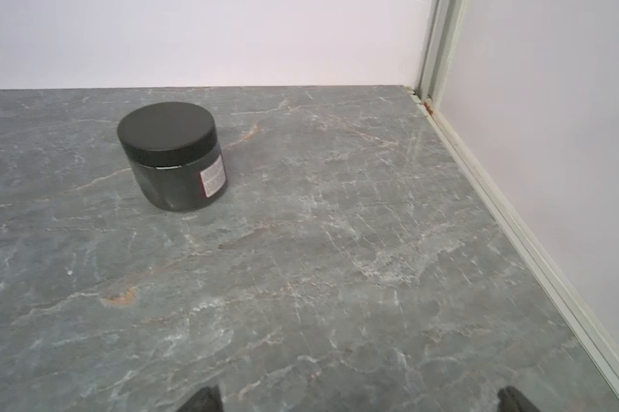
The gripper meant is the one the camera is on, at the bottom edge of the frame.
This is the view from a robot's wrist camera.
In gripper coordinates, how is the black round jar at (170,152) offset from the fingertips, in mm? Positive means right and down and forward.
(-137, -29, 169)
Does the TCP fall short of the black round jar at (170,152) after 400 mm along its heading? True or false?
false
